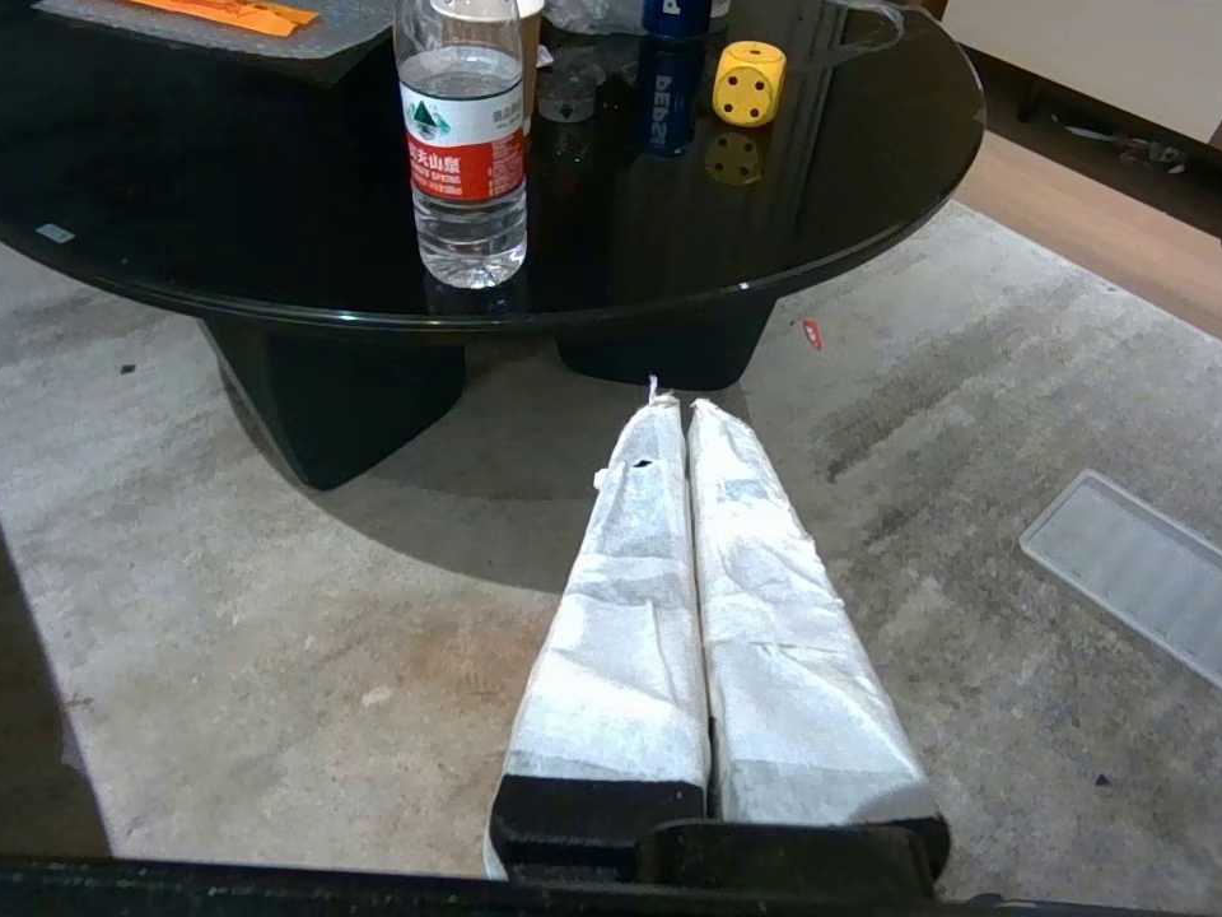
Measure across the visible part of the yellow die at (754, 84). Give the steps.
Real size ≈ 5.2 cm
Edge pixels: (716, 78), (782, 90)
Size in the image = √((782 − 716)² + (90 − 78)²) = 67 px
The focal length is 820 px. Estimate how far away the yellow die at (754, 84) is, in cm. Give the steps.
Distance = focal length × real size ÷ size in the image = 820 × 5.2 ÷ 67 = 63.6 cm
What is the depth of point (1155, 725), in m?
0.796
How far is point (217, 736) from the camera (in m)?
0.742
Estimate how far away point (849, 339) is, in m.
1.168
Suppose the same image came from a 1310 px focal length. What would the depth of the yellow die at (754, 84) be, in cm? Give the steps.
Distance = focal length × real size ÷ size in the image = 1310 × 5.2 ÷ 67 = 101.7 cm
